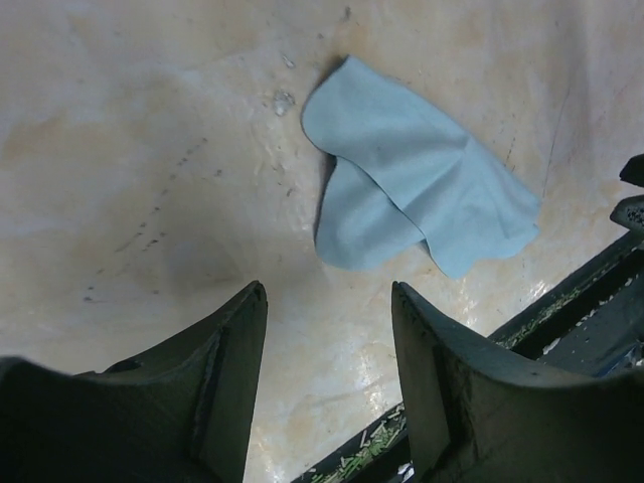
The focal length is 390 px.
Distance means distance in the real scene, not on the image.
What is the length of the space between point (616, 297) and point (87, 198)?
34.9 centimetres

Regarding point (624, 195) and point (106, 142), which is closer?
point (106, 142)

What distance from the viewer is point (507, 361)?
0.08m

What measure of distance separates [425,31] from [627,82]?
169 millimetres

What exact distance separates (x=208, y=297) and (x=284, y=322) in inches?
1.38

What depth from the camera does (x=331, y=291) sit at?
176mm

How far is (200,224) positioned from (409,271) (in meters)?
0.10

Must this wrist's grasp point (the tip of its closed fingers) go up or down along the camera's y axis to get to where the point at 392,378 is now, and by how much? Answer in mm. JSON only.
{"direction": "down", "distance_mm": 53}

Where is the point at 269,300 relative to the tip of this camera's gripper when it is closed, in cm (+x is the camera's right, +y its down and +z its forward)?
(-2.5, 0.5, 1.3)

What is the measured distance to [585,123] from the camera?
238mm

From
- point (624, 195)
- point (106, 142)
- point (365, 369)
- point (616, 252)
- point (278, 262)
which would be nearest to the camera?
point (106, 142)

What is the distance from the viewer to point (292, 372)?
0.577 ft

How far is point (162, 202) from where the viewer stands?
0.14 m

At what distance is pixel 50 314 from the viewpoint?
0.13m

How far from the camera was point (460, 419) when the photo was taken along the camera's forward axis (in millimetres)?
71

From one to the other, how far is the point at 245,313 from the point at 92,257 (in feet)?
0.19

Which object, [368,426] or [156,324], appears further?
[368,426]

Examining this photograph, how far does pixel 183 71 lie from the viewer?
130mm

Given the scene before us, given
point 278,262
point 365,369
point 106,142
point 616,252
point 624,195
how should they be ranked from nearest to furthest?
point 106,142, point 278,262, point 365,369, point 624,195, point 616,252

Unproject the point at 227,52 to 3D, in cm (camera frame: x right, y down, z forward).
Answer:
(-3.4, -6.5, 13.5)

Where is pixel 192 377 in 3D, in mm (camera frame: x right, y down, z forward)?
(-25, 25, 72)

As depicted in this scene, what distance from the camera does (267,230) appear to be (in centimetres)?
15.6

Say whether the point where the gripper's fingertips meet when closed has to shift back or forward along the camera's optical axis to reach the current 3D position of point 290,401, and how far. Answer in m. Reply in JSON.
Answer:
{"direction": "forward", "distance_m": 0.030}

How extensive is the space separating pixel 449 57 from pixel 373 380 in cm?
16.0

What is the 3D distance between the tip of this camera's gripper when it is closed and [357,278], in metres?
0.04

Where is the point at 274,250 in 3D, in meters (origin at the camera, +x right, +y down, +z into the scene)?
(-0.021, 0.003, 0.159)

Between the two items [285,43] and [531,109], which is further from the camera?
[531,109]
